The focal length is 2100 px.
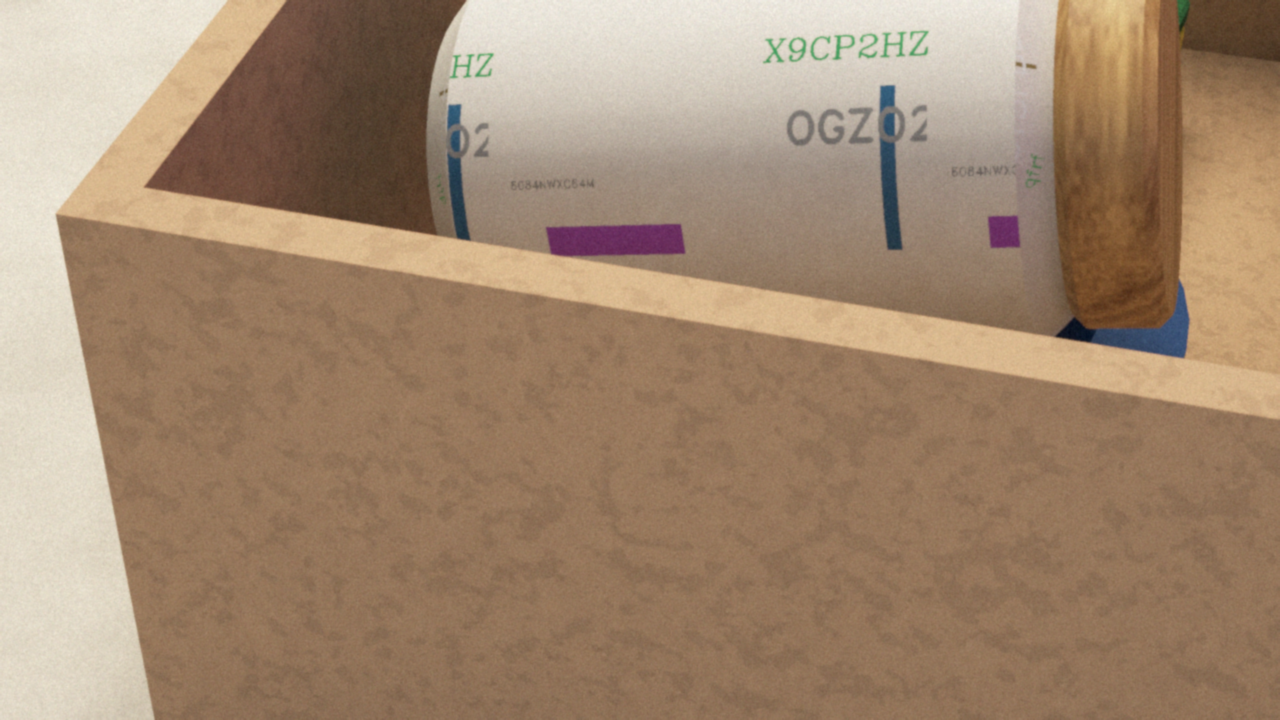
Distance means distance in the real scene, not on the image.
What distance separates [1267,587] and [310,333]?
132mm

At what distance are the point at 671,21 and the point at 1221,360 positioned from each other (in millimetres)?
179

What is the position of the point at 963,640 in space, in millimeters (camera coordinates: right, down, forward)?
(45, 39, 294)

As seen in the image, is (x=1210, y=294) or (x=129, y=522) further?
(x=1210, y=294)

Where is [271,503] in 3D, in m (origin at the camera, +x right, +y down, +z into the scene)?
(-0.055, 0.021, 0.311)

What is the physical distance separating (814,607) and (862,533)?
0.66 inches

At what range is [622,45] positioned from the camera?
1.080ft

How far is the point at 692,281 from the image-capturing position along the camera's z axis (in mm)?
277

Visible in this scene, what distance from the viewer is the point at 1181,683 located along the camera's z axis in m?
0.288

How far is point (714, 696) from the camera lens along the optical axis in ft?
1.029

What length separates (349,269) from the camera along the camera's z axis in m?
0.279

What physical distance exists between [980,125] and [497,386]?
8.2 centimetres

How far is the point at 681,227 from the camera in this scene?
32.7cm

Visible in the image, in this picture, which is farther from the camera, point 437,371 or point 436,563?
point 436,563

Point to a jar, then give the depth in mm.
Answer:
(829, 148), 316 mm

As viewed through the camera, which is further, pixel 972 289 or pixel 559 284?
pixel 972 289

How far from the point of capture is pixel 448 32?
13.70 inches

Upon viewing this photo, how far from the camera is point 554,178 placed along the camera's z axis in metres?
0.330
